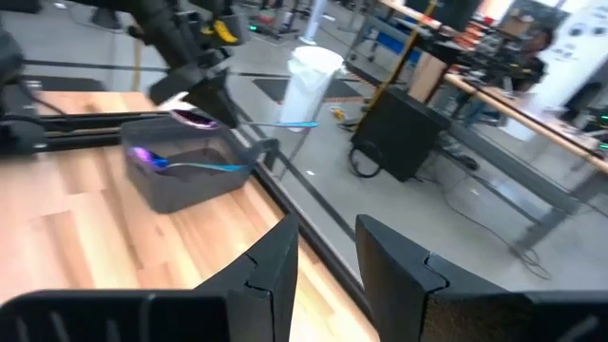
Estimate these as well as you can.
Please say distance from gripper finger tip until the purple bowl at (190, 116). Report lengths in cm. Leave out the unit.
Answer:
36.5
